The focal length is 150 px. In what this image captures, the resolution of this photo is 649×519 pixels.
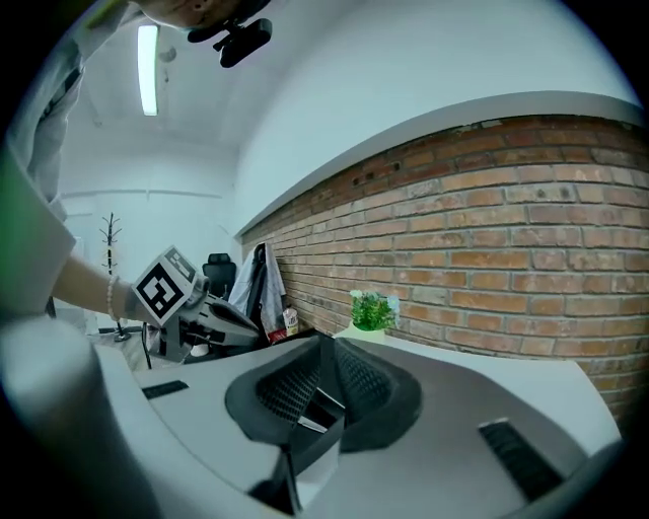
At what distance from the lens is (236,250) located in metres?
2.42

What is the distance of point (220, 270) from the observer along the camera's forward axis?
6.941 feet

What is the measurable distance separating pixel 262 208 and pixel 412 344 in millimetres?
1263

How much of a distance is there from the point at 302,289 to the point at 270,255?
320mm

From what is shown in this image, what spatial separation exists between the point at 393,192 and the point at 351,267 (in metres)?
0.35

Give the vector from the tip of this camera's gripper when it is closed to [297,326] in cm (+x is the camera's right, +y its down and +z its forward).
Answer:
(-16.4, 37.3, 80.0)

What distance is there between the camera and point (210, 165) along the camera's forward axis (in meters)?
2.05

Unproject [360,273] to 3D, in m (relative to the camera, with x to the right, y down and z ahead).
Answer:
(0.148, 0.056, 0.619)

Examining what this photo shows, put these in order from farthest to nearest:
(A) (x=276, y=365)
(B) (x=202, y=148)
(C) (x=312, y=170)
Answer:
1. (B) (x=202, y=148)
2. (C) (x=312, y=170)
3. (A) (x=276, y=365)

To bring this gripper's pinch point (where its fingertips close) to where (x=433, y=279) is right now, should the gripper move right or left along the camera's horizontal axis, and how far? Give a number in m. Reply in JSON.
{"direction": "right", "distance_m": 0.341}

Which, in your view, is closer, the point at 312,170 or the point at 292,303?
the point at 312,170

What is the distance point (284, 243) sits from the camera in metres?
1.13

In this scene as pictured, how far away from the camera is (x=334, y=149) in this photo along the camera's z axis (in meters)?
0.53

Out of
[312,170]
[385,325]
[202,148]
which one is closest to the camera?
[385,325]

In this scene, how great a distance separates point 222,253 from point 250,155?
1556 mm

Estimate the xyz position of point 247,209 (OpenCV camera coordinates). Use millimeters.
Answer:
(-830, -544, 1497)

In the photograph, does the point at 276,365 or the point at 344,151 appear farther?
the point at 344,151

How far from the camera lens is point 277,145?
955 mm

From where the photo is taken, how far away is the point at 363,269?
0.61 meters

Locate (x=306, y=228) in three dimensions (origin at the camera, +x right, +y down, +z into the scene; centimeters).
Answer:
(-10.9, -18.9, 90.7)

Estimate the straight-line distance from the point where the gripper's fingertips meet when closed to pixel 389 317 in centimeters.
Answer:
33.7

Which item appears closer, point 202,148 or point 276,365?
point 276,365

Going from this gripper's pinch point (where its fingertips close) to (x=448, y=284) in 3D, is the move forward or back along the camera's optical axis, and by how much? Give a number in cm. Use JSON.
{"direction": "forward", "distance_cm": 26.6}

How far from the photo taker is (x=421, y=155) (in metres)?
0.41

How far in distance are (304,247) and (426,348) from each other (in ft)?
2.57

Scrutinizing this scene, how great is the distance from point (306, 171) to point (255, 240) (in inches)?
52.90

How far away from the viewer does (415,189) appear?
0.44 m
